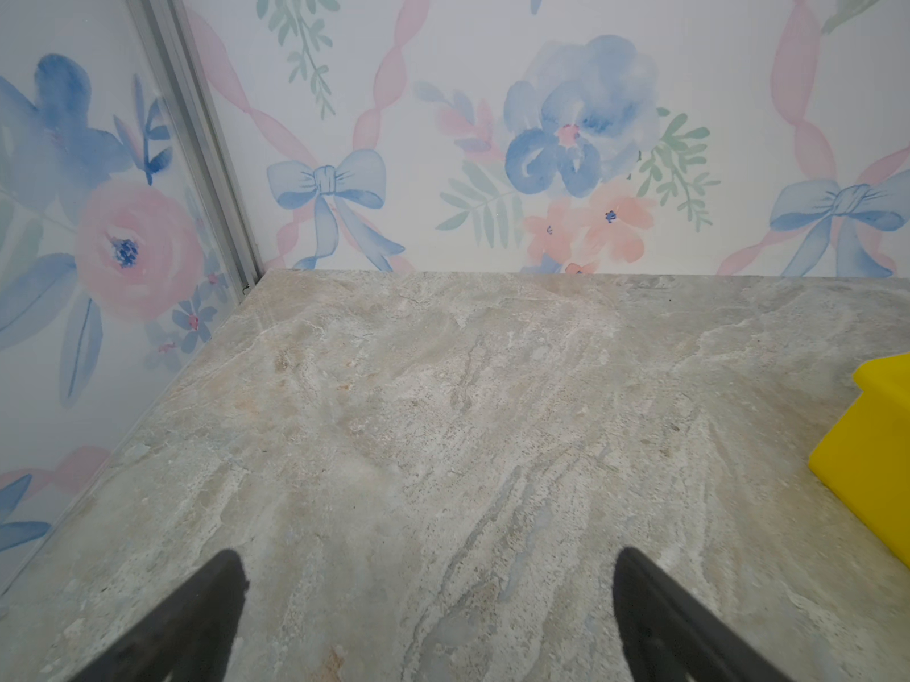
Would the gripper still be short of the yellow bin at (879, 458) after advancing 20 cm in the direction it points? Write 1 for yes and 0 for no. 0
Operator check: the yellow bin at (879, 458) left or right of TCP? right
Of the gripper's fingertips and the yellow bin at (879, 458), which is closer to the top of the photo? the yellow bin at (879, 458)
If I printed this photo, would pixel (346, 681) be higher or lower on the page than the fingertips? lower
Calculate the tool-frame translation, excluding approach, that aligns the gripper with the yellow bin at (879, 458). right by 25.5 cm, down by 6.0 cm
